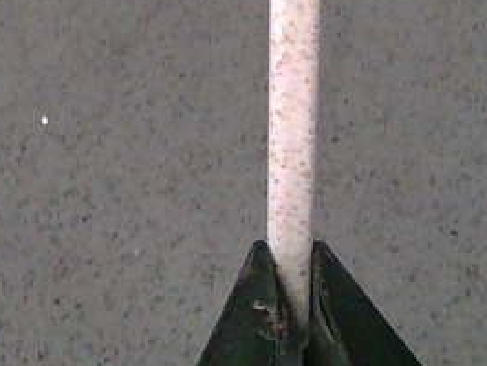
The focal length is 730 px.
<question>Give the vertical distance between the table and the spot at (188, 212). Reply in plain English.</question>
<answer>Its height is 0mm.</answer>
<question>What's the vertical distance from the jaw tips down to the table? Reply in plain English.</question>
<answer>The drop is 162mm.</answer>
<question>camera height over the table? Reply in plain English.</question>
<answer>The camera is at 251mm.</answer>
